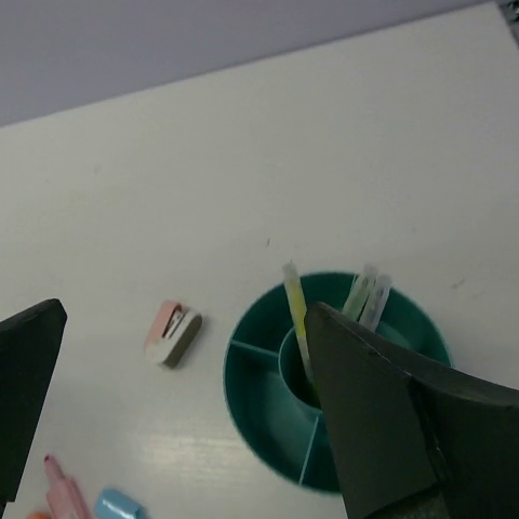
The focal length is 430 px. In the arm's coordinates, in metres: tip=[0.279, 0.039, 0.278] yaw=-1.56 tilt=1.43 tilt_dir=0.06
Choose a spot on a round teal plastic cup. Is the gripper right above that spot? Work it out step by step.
Round teal plastic cup: at (277, 415)
Going straight down, the gripper lands at: (292, 430)
Gap right in the picture ≈ -0.012 m
Gap up in the picture ≈ 0.012 m
Picture right, in the arm's axes = (cos(yaw), sin(yaw)) = (cos(-1.56), sin(-1.56)) = (0.011, -1.000)
Picture up, in the arm's axes = (-sin(yaw), cos(yaw)) = (1.000, 0.011)
Move = gap right × picture right + gap up × picture up = -0.012 × (0.011, -1.000) + 0.012 × (1.000, 0.011) = (0.012, 0.012) m
New position = tip + move = (0.279, 0.039) + (0.012, 0.012) = (0.291, 0.051) m
Distance to move = √(0.012² + 0.012²) = 0.017 m
Lined up (within 0.02 m)? 0.017 < 0.02, so yes
